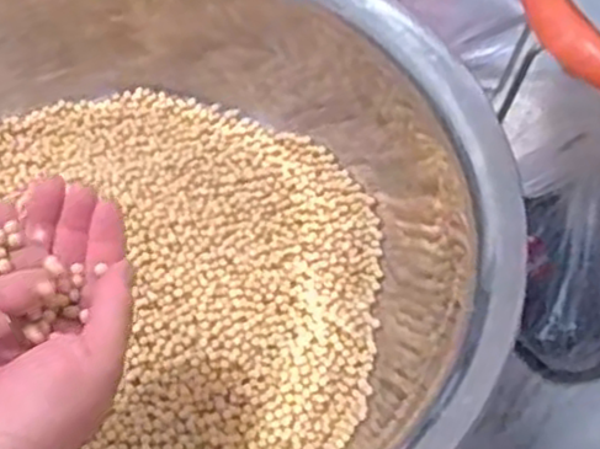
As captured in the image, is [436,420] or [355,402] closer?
[436,420]

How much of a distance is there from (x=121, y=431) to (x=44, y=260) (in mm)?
181

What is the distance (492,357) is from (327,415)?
5.18 inches

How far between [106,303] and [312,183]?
305 millimetres

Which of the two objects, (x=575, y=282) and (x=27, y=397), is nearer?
(x=27, y=397)

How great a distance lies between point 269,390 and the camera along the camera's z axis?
54.5 cm

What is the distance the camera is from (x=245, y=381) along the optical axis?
0.543m

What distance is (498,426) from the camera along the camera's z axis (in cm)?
103.3

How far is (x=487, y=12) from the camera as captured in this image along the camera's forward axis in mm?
1194

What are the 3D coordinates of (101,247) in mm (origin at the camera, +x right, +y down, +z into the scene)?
(-91, 11, 374)

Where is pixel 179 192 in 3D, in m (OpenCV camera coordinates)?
(-0.090, -0.023, 0.609)

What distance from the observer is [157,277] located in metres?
0.554

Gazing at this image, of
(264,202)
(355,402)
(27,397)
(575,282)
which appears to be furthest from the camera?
(575,282)

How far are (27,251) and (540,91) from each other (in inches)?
33.35

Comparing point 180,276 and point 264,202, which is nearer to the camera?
point 180,276

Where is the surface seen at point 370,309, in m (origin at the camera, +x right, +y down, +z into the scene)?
(0.047, 0.061, 0.594)

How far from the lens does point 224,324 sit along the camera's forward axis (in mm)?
557

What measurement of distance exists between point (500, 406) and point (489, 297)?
60.7cm

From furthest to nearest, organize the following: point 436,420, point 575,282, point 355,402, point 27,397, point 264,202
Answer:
1. point 575,282
2. point 264,202
3. point 355,402
4. point 436,420
5. point 27,397

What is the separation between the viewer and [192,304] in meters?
0.555

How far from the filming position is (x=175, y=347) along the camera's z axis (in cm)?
53.6

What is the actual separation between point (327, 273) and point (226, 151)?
126mm

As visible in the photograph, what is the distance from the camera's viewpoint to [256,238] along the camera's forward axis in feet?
1.994
